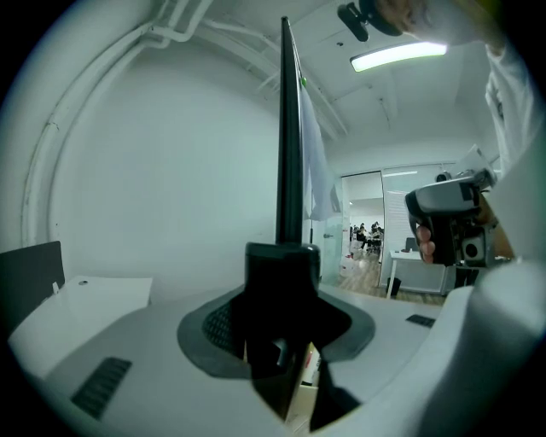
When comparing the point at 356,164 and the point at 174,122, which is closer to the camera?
the point at 174,122

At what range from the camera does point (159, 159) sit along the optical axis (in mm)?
654

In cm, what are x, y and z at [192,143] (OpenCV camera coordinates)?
(-62.2, -57.4, 81.4)

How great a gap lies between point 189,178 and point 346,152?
3.21 meters

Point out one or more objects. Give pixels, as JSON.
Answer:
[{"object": "black frame block", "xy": [281, 282]}]

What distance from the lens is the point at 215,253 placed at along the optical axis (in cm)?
94.8

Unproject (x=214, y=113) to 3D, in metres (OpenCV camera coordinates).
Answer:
(-0.535, -0.960, 0.920)

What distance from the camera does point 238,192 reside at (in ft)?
3.67

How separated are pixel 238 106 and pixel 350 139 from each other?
8.867ft

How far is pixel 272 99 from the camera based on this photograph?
1486mm

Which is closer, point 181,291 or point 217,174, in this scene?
point 181,291

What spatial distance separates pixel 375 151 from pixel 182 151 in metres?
3.34

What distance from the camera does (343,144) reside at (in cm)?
264.5

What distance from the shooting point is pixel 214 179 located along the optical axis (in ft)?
3.15

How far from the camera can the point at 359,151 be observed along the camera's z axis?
2416mm

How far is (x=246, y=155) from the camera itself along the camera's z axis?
118.8 cm

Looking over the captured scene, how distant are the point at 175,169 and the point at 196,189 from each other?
21.3 centimetres

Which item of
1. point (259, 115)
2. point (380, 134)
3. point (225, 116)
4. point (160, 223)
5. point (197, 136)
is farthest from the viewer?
point (380, 134)
